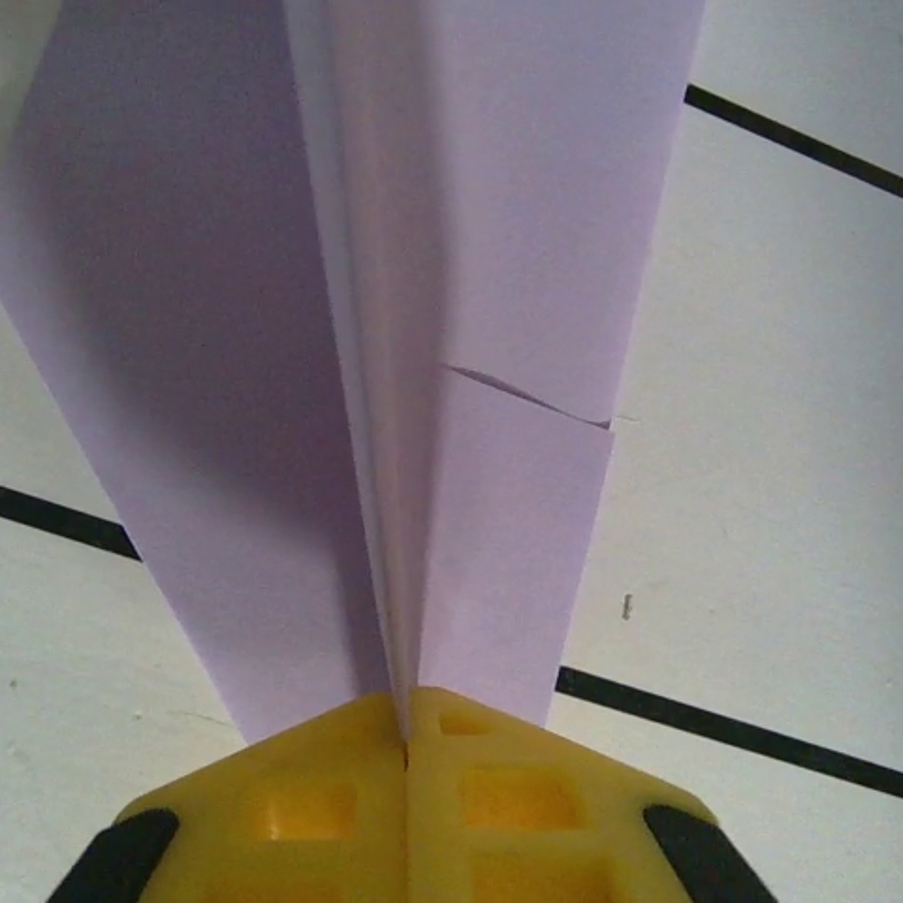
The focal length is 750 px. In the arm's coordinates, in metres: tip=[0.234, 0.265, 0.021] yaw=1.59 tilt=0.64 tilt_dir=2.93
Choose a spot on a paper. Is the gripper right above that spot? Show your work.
Paper: at (305, 277)
Where the gripper would land: (388, 715)
Offset right in the image ≈ -0.012 m
Offset up in the image ≈ 0.063 m
Image right, in the arm's axes = (cos(yaw), sin(yaw)) = (cos(1.59), sin(1.59)) = (-0.019, 1.000)
Image up, in the arm's axes = (-sin(yaw), cos(yaw)) = (-1.000, -0.019)
Move = offset right * image right + offset up * image up = -0.012 * (-0.019, 1.000) + 0.063 * (-1.000, -0.019) = (-0.063, -0.013) m
Goal = tip + move = (0.234, 0.265) + (-0.063, -0.013) = (0.171, 0.252) m
Length of the move = sqrt((-0.063)^2 + (-0.013)^2) = 0.064 m
Lined up (within 0.02 m)? 0.064 >= 0.02, so no
